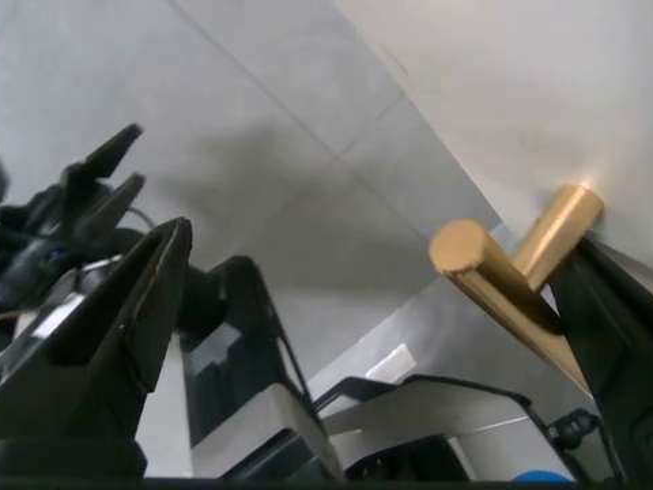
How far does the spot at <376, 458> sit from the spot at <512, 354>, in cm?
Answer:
approx. 28.5cm
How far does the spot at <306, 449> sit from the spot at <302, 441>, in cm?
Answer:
approx. 0.8cm
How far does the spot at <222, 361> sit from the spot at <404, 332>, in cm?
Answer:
approx. 45.8cm
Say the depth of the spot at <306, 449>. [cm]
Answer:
approx. 39.5cm
